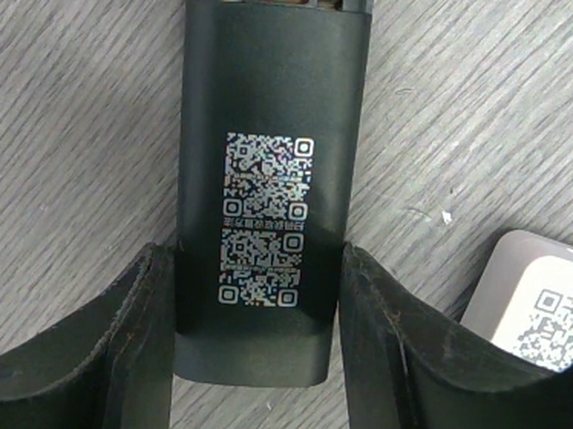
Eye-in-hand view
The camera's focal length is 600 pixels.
Which one's further back, the surface at column 497, row 353 or the surface at column 144, row 279? -> surface at column 144, row 279
Could you estimate how far the surface at column 371, row 278 is from the camera, in cm? Digits only. -> 11.8
Estimate the real-world distance between the surface at column 173, row 52 and the surface at column 310, row 207. [cm] Digits only. -> 4.7
camera to the surface at column 310, row 207 distance pls
[cm] Digits only. -> 13.2
